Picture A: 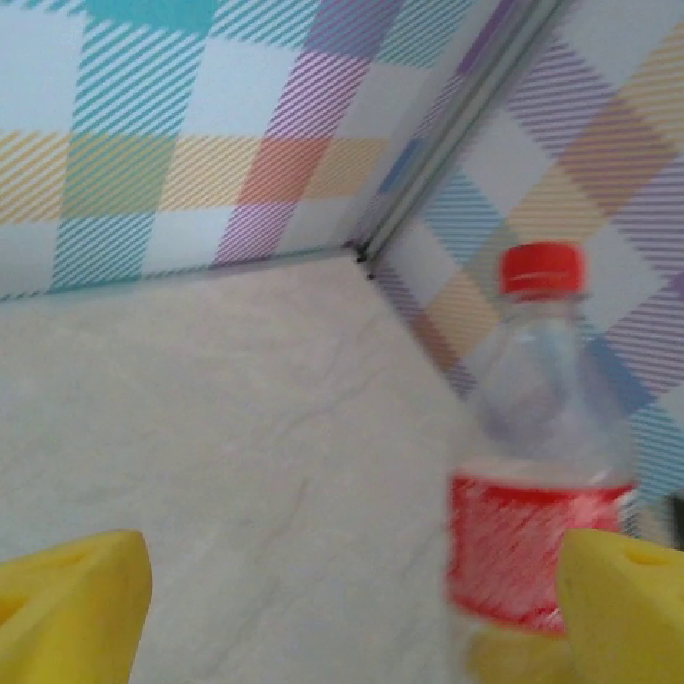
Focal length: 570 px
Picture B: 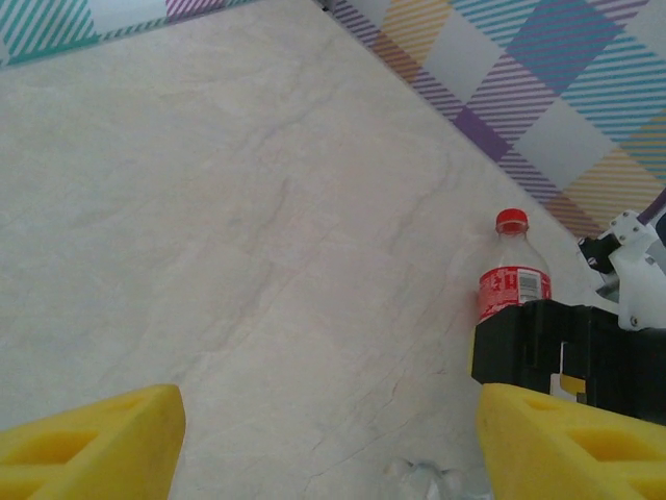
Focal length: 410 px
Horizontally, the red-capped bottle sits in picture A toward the right.
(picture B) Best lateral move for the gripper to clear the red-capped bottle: left.
